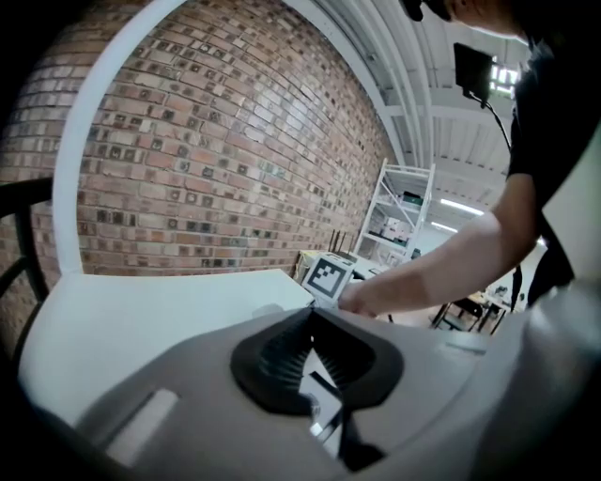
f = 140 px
Checking: how far is the point at 330,142 from my camera right now?
Options: 0.38 m | 0.59 m | 0.91 m
Answer: 0.91 m
How far is the point at 394,247 to the point at 291,174?
Options: 0.27 m | 1.42 m | 0.48 m | 0.82 m
Answer: 1.42 m
If I'm looking through this camera, how far away is the point at 256,157?
Options: 0.43 m | 0.64 m
Answer: 0.64 m
